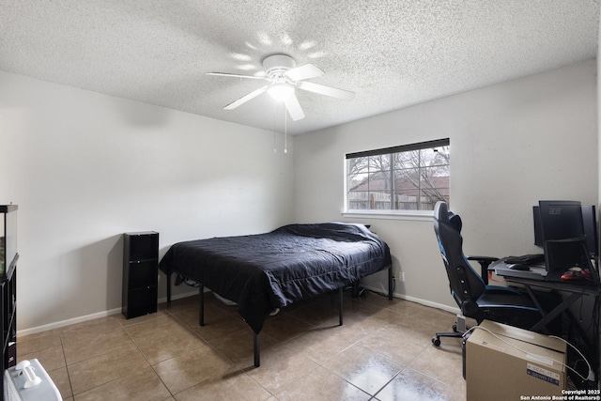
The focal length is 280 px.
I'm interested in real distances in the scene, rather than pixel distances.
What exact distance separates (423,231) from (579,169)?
4.83ft

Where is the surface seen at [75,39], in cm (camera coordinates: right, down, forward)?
(-167, -119, 206)

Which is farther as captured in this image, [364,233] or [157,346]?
[364,233]

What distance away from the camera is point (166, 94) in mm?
3090

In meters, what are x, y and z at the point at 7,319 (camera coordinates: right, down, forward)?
(-1.43, 0.58, 1.36)

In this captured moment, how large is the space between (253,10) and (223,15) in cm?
20

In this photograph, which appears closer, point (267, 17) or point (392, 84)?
point (267, 17)

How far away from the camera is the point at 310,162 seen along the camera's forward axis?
4715mm

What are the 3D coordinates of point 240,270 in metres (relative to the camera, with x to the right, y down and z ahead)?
(-0.49, 0.58, 2.27)

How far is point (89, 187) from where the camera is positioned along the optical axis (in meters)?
2.96

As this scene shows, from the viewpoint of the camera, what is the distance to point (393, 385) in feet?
6.12

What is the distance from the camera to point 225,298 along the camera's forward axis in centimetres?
237

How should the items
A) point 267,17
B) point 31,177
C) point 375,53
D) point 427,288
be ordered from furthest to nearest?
point 427,288
point 31,177
point 375,53
point 267,17

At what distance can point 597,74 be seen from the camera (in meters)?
2.20

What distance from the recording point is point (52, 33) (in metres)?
1.98

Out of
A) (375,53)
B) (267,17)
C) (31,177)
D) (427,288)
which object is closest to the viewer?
(267,17)

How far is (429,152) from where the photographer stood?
3.44 m

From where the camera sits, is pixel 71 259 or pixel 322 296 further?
pixel 322 296

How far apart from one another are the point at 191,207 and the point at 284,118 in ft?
5.87

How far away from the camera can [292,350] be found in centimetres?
231

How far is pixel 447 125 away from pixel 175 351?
11.6 feet

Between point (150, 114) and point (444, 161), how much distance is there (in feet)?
11.8

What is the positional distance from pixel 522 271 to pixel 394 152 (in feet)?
6.95
